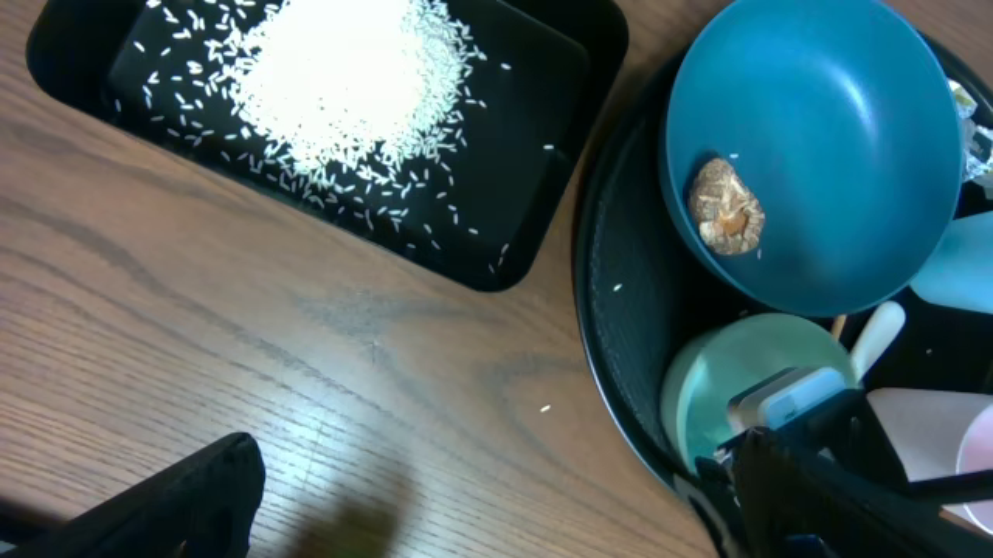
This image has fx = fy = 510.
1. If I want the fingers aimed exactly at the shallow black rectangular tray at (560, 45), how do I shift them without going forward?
right 3.9 centimetres / up 6.5 centimetres
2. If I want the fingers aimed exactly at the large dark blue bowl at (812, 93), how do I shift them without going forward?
right 21.5 centimetres / up 3.6 centimetres
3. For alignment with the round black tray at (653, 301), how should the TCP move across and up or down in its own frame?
right 10.0 centimetres / down 8.5 centimetres
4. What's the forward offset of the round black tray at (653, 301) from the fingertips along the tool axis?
around 21.9 centimetres
